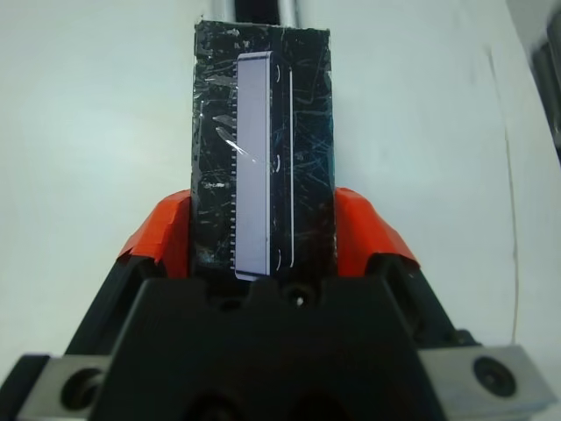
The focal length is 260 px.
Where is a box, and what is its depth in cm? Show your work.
Position in the image: (264, 214)
Opposite edges: (193, 150), (332, 150)
Apparent span = 332 - 193 = 139 px
Physical span ≈ 5.8 cm
Distance from the camera = focal length · physical span / apparent span = 260 · 5.8 / 139 = 10.8 cm
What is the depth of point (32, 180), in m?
0.135
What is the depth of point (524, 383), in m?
0.045
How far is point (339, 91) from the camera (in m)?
0.171
